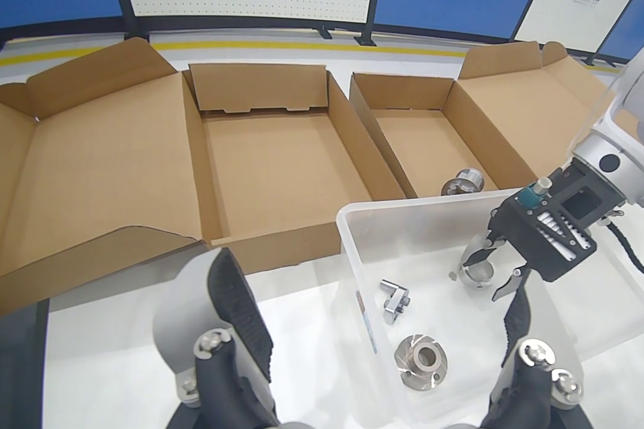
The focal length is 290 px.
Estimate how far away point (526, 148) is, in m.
0.455
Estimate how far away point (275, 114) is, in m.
0.488
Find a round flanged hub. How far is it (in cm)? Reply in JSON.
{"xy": [421, 361], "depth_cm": 30.4}
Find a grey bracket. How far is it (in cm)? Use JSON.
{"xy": [393, 301], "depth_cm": 33.4}
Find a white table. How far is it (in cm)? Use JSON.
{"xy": [86, 392], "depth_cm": 24.6}
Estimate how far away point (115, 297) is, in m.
0.295
